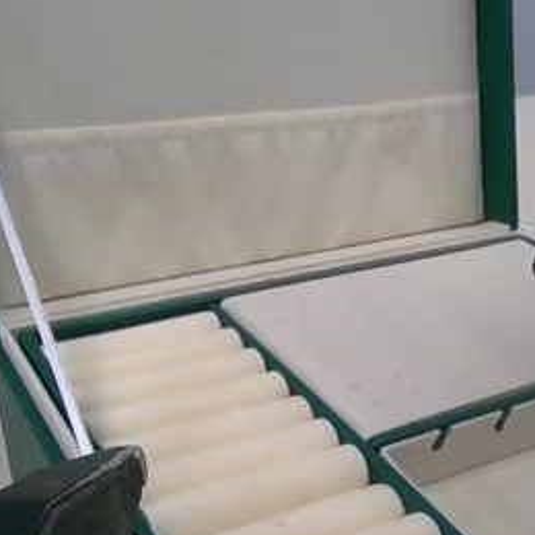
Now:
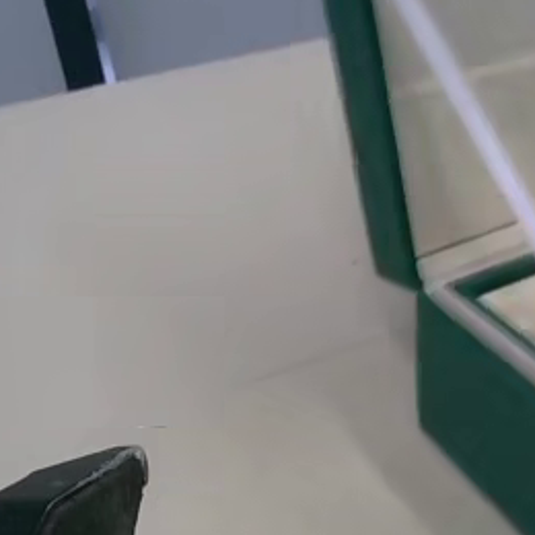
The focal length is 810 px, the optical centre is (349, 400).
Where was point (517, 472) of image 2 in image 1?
hidden
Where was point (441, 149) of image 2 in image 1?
[37, 204]
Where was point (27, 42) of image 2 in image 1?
out of view
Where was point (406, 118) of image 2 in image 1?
out of view
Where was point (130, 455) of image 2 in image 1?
on the gripper
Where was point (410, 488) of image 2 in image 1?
out of view
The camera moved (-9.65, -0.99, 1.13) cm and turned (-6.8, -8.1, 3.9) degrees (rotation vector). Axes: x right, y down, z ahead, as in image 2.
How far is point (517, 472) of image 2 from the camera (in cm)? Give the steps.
Match in image 1: hidden, so can't triangulate
Depth by eye: about 23.2 cm
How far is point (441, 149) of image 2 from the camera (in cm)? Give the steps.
Match in image 1: (37, 204)
Lens distortion: small
Corrected for the turn = (37, 204) rotated by (6.8, 8.1, -3.9) degrees = (139, 128)
Parallax in x = 139 - 441 = -302 px
Pixels from centre = 139 - 349 = -210 px
Depth = (focal length * move right - pixels from centre * move ahead) / parallax = (810 * (-9.65) - (-210) * 1.13) / (-302) = (-7816.5 - (-237.3)) / (-302) = -7579.2 / (-302) = 25.1 cm
